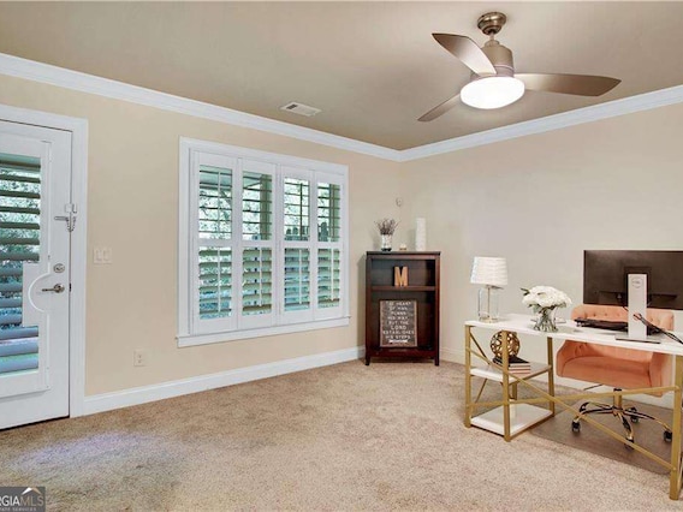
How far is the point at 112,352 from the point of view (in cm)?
332

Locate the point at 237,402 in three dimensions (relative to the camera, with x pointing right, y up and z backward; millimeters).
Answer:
(-823, -1160, -3468)

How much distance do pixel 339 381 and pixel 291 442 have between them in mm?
1347

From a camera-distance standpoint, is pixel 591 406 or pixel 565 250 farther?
pixel 565 250

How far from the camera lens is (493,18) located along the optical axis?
7.46 feet

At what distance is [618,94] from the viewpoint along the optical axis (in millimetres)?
3348

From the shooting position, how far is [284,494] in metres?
2.14

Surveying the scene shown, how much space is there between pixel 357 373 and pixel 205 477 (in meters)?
2.20

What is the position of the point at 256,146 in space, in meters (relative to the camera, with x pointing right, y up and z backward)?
(-0.80, 1.04, -4.11)

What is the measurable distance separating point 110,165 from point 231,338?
1723mm

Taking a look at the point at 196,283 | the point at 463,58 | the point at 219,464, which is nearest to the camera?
the point at 463,58

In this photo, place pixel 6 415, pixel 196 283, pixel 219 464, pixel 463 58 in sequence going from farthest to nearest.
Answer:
1. pixel 196 283
2. pixel 6 415
3. pixel 219 464
4. pixel 463 58

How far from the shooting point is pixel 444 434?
9.24ft

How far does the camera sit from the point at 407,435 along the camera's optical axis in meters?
2.80

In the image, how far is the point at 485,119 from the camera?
4026 millimetres

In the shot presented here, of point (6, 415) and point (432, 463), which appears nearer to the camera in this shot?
point (432, 463)

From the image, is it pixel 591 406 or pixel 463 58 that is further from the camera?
pixel 591 406

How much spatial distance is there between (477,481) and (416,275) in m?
2.90

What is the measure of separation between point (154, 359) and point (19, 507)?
4.78 ft

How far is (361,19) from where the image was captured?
2.34m

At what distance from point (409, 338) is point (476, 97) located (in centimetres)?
299

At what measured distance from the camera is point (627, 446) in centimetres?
261

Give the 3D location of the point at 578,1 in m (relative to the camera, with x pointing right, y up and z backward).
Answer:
(1.20, 1.28, -2.15)
